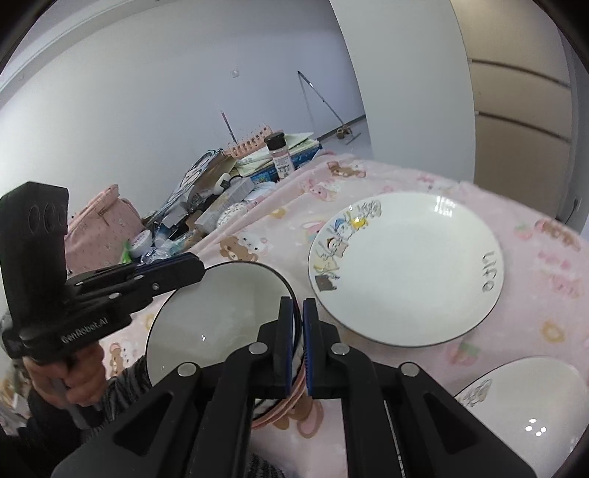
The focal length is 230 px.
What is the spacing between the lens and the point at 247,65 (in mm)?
1982

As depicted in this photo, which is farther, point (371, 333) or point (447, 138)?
point (447, 138)

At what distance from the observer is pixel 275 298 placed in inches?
5.79

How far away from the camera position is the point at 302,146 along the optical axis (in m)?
0.493

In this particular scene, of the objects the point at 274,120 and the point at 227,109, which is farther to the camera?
the point at 274,120

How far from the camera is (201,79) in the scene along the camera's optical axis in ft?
5.775

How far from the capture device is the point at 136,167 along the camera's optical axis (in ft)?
5.632

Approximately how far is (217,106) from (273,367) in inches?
99.82

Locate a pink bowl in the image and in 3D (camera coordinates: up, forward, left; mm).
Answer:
(284, 406), at (-90, 99, 6)

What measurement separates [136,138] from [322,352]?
236.2 cm

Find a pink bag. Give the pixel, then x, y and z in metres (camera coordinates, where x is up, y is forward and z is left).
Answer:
[98, 228], at (0.026, 0.350, 0.415)

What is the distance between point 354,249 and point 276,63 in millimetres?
2889

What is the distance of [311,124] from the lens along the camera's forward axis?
2.828m

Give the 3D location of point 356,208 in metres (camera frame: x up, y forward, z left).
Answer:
(0.039, 0.281, -0.079)

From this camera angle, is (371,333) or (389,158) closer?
(371,333)

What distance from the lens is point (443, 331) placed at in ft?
0.486

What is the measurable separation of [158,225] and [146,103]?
203.4cm

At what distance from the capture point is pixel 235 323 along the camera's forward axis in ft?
0.521

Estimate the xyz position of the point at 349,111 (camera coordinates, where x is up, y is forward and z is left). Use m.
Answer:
(2.003, 3.101, -0.857)
